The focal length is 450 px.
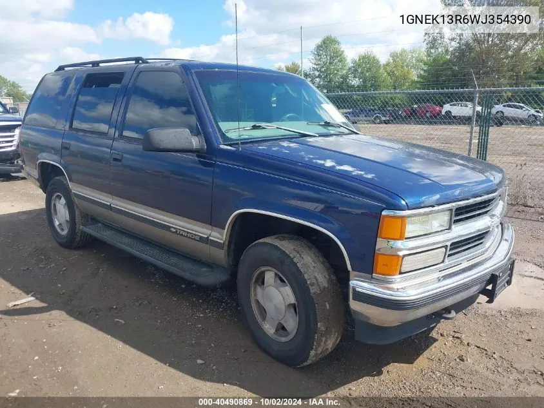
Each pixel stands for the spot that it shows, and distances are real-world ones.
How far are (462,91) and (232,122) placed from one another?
4.42 m

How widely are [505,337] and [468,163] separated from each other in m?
1.38

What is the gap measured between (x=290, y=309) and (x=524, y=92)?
5735mm

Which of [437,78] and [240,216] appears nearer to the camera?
[240,216]

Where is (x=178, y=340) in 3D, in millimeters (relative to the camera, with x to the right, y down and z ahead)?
(-703, 1031, 3417)

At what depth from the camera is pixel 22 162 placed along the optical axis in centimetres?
610

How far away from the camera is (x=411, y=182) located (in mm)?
2669

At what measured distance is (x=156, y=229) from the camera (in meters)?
3.92

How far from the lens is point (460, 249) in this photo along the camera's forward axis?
2.84m

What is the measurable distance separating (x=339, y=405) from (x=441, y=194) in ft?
4.55

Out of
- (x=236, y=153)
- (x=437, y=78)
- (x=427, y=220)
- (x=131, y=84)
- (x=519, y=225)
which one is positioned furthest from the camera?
(x=437, y=78)

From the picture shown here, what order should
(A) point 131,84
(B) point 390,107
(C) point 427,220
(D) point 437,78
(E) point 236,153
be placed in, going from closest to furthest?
(C) point 427,220 < (E) point 236,153 < (A) point 131,84 < (B) point 390,107 < (D) point 437,78

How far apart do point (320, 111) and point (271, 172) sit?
1.56m

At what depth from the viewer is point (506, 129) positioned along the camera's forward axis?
29.1ft

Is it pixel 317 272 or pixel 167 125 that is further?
pixel 167 125

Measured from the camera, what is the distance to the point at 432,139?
1132cm

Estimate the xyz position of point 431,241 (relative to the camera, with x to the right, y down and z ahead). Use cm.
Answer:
(91, 21, 260)

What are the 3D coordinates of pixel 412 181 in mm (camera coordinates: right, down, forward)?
(834, -134, 2681)

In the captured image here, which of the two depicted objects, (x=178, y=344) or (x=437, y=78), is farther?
(x=437, y=78)

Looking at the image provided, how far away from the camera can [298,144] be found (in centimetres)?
342

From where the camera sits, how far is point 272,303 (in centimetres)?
310

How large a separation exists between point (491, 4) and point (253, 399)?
1531 inches

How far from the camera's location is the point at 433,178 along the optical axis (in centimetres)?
279
